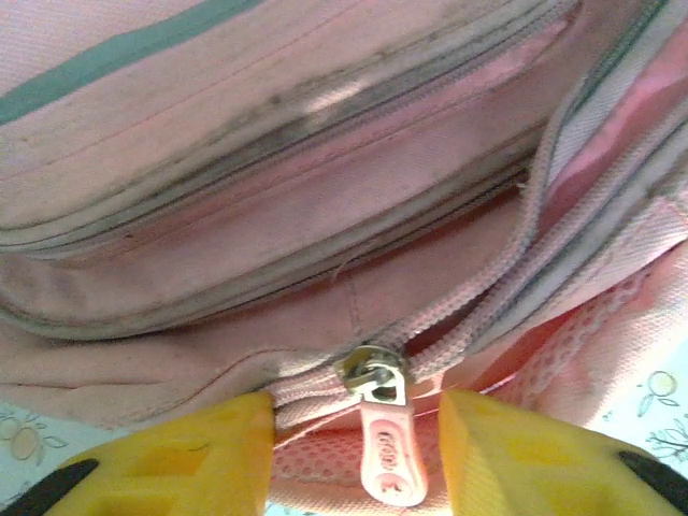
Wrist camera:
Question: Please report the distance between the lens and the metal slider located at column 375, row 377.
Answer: 8.1 cm

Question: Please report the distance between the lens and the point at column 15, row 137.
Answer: 12.5 cm

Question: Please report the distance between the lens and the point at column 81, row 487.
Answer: 5.9 cm

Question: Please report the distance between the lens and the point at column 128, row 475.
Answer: 6.2 cm

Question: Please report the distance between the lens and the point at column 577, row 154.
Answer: 9.4 cm

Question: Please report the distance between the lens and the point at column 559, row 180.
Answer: 9.3 cm

